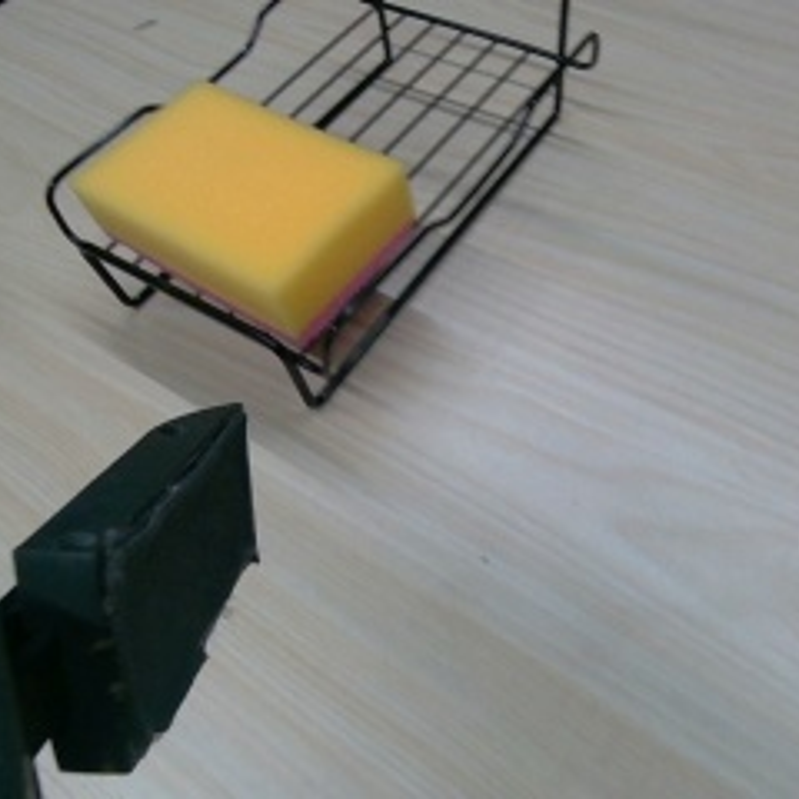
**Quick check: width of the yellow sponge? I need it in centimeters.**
7.1

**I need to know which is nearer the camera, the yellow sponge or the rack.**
yellow sponge

